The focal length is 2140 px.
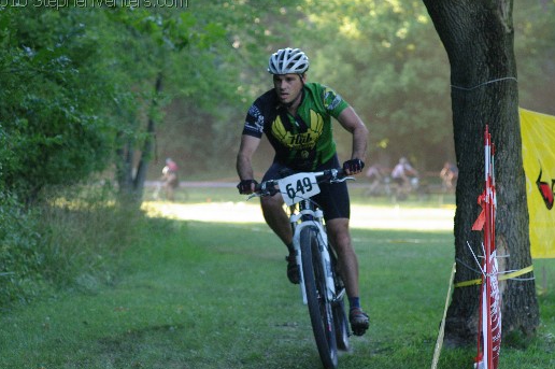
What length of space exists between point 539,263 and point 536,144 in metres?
14.2

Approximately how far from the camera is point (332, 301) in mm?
15309

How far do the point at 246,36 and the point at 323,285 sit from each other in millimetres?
34347

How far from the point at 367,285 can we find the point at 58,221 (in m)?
3.79

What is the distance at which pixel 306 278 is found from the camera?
1432 cm

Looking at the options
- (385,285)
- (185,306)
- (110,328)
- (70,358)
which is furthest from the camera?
(385,285)

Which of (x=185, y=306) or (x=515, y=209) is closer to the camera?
(x=515, y=209)

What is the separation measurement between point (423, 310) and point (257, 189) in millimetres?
6724

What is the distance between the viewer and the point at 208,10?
1556 inches

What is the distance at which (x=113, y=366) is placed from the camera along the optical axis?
1481cm

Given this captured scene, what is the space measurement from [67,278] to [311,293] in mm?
9614

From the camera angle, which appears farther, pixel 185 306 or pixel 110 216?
pixel 110 216

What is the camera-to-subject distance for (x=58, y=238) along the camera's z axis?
2449 centimetres

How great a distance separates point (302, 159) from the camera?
51.3 ft

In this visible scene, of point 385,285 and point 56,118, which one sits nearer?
point 56,118

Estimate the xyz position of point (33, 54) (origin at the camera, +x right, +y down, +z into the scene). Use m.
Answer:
(-2.12, -1.13, 18.63)

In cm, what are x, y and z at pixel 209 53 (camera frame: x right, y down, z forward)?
(-134, -257, 4195)

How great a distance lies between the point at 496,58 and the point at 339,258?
184cm

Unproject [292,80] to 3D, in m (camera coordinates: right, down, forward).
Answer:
(0.10, -0.73, 14.92)

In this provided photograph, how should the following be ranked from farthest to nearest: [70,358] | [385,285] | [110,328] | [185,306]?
1. [385,285]
2. [185,306]
3. [110,328]
4. [70,358]

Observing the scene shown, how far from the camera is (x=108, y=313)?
19639 mm

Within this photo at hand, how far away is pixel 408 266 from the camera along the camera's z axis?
31.1 meters

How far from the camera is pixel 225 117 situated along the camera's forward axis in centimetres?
5076
